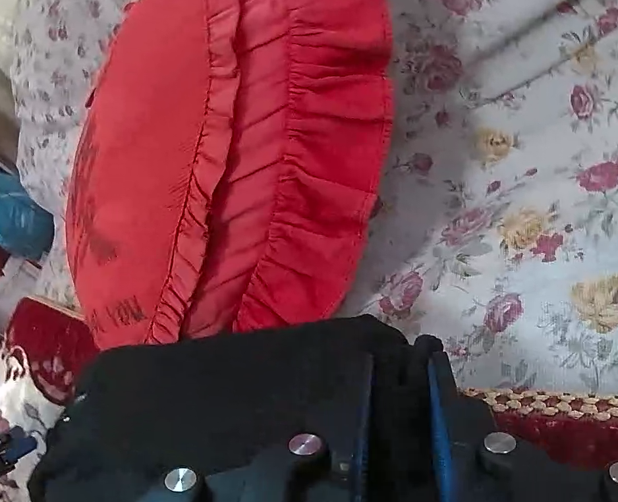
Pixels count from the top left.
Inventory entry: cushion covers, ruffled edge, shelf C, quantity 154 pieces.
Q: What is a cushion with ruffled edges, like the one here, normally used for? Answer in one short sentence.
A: It is normally used for resting or leaning on comfortably, and for decoration.
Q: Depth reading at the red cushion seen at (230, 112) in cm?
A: 17.9cm
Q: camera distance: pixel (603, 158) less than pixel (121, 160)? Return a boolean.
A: true
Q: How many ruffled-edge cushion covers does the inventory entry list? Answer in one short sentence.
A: The entry lists 154 pieces.
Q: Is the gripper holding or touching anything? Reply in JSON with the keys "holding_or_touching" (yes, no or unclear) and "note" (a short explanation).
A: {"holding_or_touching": "unclear", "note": "The black gripper overlaps other things in the view, but nothing can be seen gripped between its jaws."}
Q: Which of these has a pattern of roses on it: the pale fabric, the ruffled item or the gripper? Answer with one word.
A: Fabric
